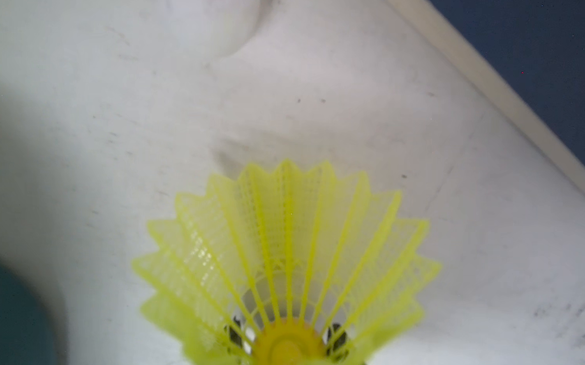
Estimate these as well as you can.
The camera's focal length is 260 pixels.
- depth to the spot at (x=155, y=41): 8 cm
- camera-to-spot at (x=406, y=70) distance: 8 cm
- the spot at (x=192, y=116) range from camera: 8 cm
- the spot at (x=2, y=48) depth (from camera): 7 cm
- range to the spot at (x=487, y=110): 9 cm
